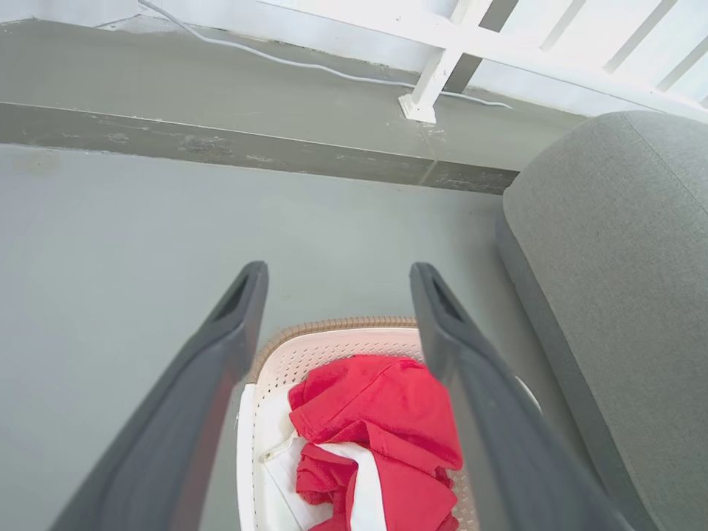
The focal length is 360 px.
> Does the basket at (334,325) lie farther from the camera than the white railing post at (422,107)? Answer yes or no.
no
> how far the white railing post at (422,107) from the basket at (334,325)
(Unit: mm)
about 580 mm
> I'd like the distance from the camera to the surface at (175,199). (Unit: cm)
about 55 cm
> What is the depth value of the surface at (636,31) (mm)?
about 767 mm
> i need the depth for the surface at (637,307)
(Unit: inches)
about 17 in
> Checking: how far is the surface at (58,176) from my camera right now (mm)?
about 498 mm
